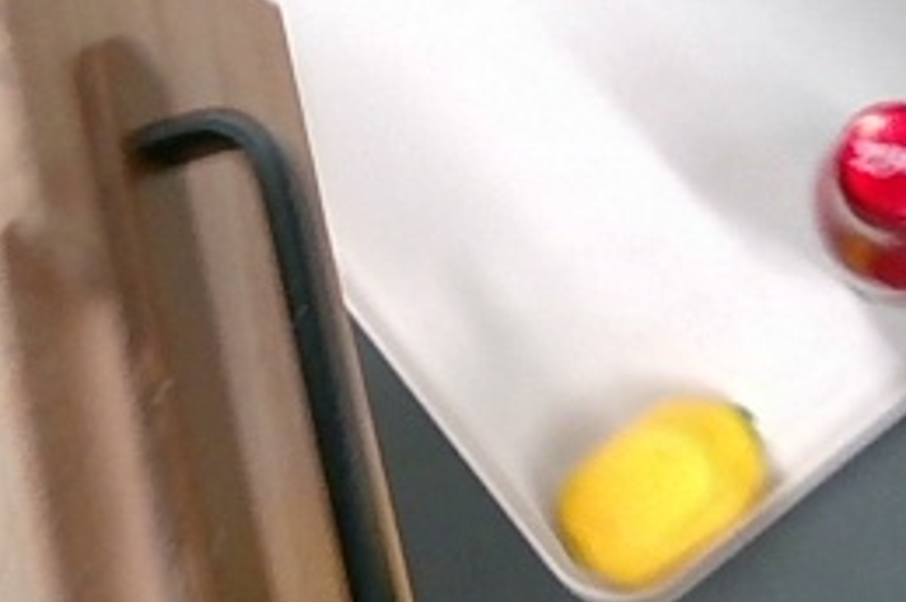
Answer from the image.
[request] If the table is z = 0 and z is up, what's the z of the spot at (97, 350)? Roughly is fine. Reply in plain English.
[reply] Relative to the table, the height of the spot at (97, 350) is 341 mm.
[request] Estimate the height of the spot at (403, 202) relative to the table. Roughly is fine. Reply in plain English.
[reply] The spot at (403, 202) is 0 mm above the table.
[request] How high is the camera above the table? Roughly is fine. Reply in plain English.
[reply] The camera is 513 mm above the table.
